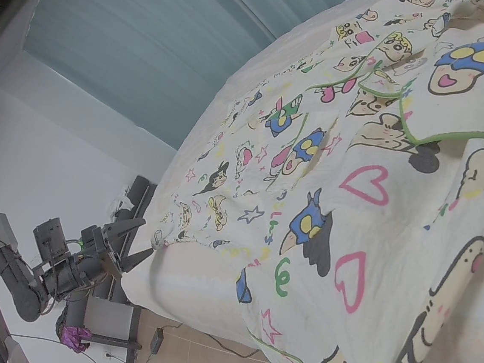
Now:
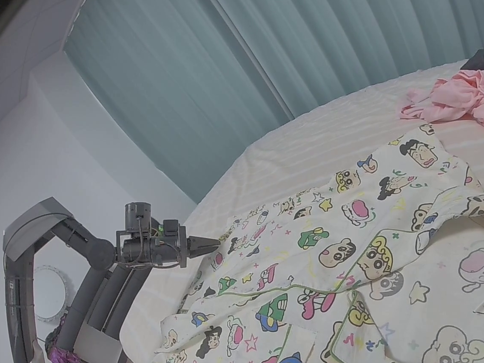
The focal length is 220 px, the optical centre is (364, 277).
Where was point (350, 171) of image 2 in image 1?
[350, 22]
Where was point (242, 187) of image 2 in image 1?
[232, 94]
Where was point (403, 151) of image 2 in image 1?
out of view
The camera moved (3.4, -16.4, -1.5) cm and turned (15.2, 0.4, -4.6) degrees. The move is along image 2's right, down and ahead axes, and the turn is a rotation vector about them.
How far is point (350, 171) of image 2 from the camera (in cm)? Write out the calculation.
In image 1: (350, 22)
Lens distortion: too large to triangulate
Depth by eye ≈ 33.2 cm
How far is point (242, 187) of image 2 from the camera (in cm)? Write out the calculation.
In image 1: (232, 94)
Lens distortion: too large to triangulate
Depth by eye ≈ 68.8 cm
